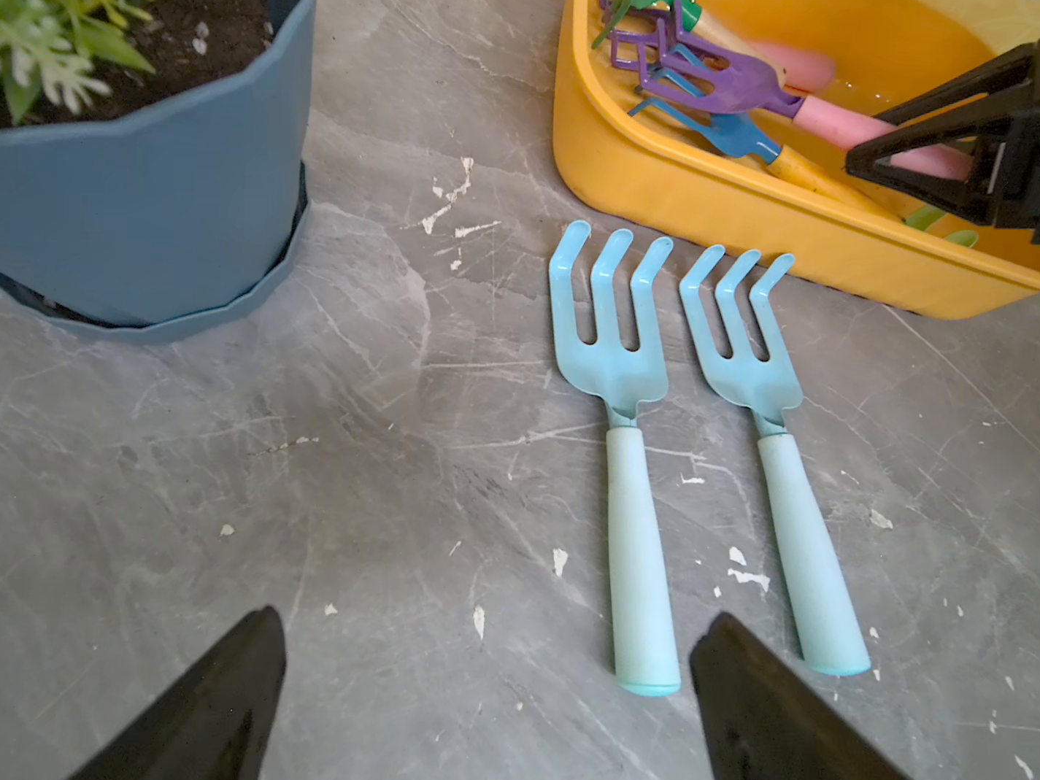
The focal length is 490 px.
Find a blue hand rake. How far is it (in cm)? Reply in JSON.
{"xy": [616, 373], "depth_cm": 25.8}
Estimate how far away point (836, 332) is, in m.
0.321
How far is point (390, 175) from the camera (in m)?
0.275
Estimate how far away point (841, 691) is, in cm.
23.2
